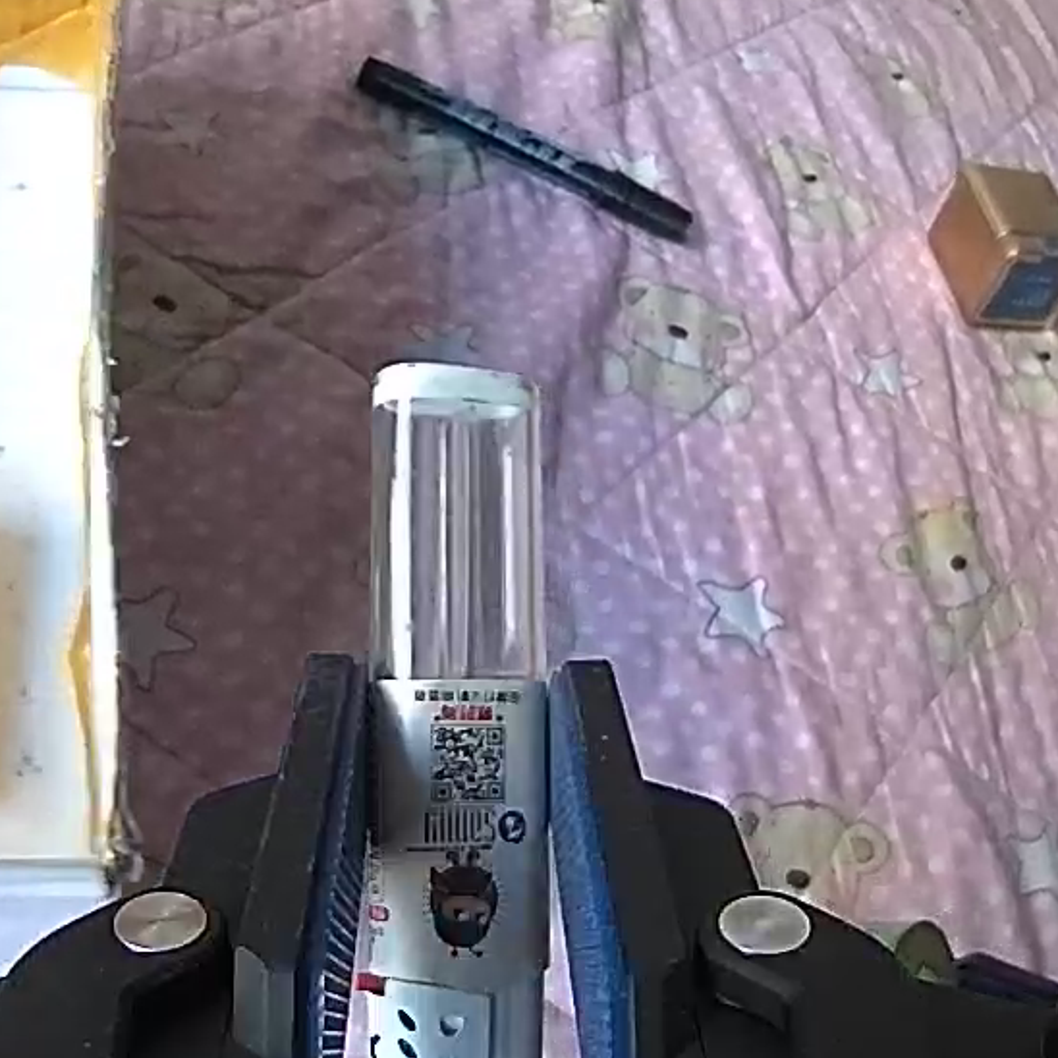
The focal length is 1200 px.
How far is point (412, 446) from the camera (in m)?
0.129
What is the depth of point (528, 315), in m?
0.383
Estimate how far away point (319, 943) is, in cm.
8.0
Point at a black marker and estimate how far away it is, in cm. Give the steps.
Pixel: (390, 85)
Edge pixels: (359, 69), (691, 230)
Size in the image = sqrt((691 - 359)**2 + (230 - 69)**2) = 369 px
Actual size ~ 13.6 cm
Distance = focal length * actual size / size in the image = 1200 * 13.6 / 369 = 44.2 cm
